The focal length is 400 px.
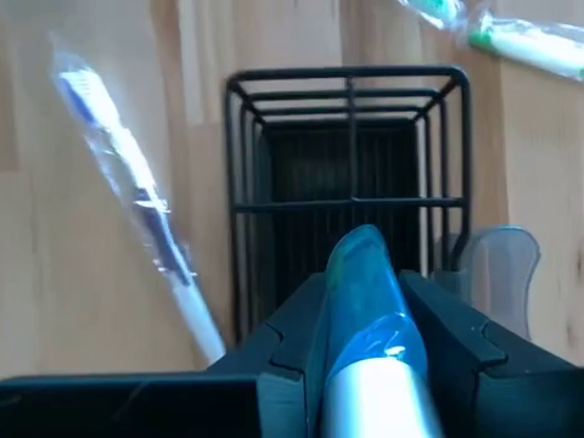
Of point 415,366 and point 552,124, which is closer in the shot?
point 415,366

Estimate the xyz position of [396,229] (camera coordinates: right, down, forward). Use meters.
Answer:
(0.056, 0.006, 0.208)

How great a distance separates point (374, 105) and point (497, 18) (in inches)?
3.24

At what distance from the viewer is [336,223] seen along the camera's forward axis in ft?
0.687

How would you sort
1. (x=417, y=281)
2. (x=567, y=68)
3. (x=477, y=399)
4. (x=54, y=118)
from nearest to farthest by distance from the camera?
1. (x=477, y=399)
2. (x=417, y=281)
3. (x=567, y=68)
4. (x=54, y=118)

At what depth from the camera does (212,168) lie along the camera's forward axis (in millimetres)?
220

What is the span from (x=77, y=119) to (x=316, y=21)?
14.1 centimetres

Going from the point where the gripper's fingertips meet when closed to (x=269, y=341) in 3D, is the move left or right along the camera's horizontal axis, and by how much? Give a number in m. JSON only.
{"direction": "left", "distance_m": 0.025}

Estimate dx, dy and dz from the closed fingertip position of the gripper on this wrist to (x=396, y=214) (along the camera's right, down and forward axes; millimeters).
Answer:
(34, -21, 100)

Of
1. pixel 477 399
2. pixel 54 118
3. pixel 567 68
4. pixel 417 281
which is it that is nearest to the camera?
pixel 477 399

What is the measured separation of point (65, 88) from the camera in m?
0.217

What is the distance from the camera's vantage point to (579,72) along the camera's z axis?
0.653ft

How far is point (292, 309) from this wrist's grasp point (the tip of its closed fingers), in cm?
3.5

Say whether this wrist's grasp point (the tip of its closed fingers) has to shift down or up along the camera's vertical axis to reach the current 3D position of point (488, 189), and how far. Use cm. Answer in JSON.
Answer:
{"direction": "up", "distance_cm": 3.5}

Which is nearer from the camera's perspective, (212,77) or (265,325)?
(265,325)

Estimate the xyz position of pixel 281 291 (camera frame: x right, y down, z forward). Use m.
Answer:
(-0.005, 0.039, 0.216)

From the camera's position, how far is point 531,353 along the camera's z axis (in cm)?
5.9

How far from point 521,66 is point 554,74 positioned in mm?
19

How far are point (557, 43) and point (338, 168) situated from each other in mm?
138

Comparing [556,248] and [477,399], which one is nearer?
[477,399]

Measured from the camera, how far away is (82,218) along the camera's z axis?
228 millimetres

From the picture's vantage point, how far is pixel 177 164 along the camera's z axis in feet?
0.728

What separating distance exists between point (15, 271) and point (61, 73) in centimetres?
11.2

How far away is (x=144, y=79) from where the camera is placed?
8.73 inches

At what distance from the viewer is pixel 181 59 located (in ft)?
0.720

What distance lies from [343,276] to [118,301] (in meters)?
0.175

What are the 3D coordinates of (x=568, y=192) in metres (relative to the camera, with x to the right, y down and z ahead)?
(0.154, -0.015, 0.204)
